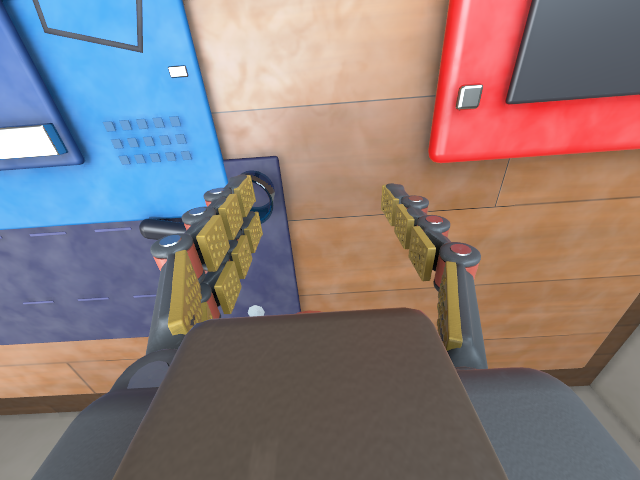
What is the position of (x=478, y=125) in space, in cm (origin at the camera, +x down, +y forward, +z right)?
(-12.0, 28.0, 16.7)

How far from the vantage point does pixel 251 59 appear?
27.1 centimetres

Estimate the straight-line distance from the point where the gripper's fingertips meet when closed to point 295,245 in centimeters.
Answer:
22.5

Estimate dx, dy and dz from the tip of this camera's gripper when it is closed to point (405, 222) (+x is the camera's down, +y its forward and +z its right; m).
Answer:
(0.009, -0.033, 0.044)

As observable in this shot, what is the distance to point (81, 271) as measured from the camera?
397mm

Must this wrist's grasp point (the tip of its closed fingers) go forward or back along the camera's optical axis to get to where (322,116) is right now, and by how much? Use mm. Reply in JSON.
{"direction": "forward", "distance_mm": 131}

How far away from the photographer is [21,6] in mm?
237

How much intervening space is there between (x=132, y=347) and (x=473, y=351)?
24.04 inches

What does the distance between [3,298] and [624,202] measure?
92.7 centimetres

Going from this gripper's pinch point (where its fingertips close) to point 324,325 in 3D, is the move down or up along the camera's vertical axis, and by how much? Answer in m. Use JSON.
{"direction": "down", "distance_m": 0.028}

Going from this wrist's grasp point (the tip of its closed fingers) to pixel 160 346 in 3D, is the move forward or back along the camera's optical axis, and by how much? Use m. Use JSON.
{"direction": "back", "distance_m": 0.101}

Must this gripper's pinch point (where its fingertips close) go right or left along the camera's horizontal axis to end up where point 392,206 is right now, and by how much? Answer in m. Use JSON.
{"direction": "right", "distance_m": 0.043}

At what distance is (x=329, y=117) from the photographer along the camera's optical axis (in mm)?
300

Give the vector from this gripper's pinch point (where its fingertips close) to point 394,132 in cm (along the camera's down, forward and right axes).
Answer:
(-10.7, 14.1, 8.7)

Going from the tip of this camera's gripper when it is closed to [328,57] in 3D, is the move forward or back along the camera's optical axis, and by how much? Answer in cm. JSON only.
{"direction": "forward", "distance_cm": 10.3}

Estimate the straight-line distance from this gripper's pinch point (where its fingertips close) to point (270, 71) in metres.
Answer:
0.20

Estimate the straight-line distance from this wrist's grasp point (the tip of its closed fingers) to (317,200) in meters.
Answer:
0.19

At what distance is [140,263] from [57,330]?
9.45 inches

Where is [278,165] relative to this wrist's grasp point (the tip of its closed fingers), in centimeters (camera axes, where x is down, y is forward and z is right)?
(-7.2, 15.2, -4.9)

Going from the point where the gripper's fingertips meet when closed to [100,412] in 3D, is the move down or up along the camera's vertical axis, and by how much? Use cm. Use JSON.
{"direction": "down", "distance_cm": 4.7}
